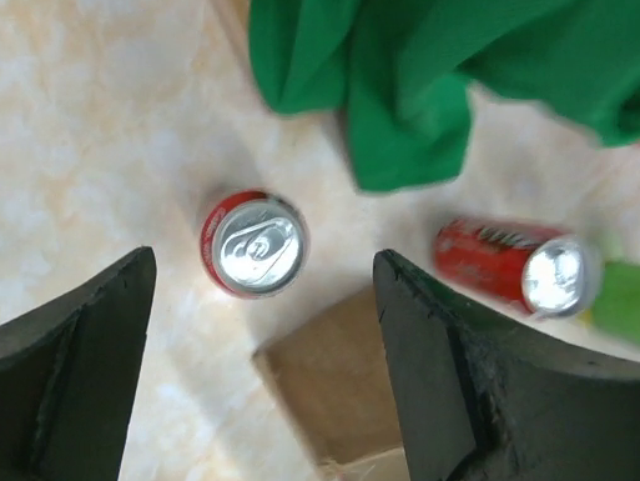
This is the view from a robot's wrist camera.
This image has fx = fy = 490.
So if I just push forward from here, do I pass within 5 cm of the can at 253,239?
Answer: Nope.
Are my fingertips within 8.4 cm of the green cloth at 351,10?
Answer: Nope.
Would a 20 cm advance of the TCP along its approach vector fall short of the can at 253,239?
Answer: Nope.
